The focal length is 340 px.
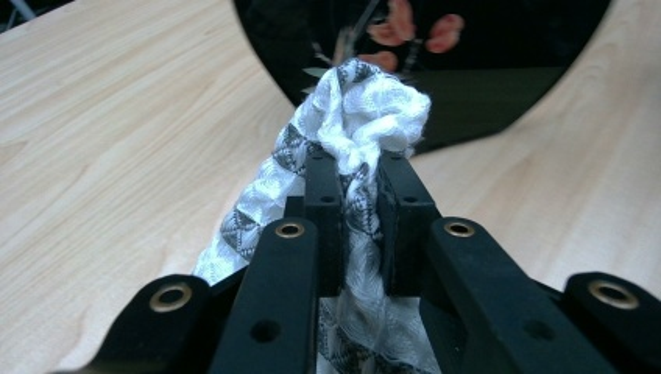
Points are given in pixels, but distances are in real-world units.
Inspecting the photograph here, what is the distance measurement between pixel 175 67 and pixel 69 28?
0.494 feet

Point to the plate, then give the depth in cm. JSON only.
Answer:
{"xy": [482, 94], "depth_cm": 19.8}

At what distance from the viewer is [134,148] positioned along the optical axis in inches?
9.60

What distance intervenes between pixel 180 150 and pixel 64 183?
79 mm

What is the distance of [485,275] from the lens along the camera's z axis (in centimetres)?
6.1

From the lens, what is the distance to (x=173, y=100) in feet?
0.89

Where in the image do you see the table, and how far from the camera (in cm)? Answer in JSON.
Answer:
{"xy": [117, 117], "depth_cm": 26.4}

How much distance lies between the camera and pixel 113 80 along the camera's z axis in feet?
0.96

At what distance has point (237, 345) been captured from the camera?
48 mm

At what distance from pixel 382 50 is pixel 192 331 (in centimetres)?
15.0

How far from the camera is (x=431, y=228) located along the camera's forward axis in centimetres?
7.7

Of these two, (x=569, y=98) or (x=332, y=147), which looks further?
(x=569, y=98)

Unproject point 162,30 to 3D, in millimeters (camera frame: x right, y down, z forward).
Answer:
(-165, -155, 332)

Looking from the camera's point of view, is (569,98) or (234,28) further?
(234,28)

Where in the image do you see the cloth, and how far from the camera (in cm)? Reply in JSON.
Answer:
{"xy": [367, 117], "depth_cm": 10.6}

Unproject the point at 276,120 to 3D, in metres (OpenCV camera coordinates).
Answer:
(-0.040, -0.049, 0.251)

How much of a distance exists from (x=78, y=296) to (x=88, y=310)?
0.45 inches

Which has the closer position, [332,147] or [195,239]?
[332,147]

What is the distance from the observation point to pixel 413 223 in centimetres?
8.1

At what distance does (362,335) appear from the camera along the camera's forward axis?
0.296ft
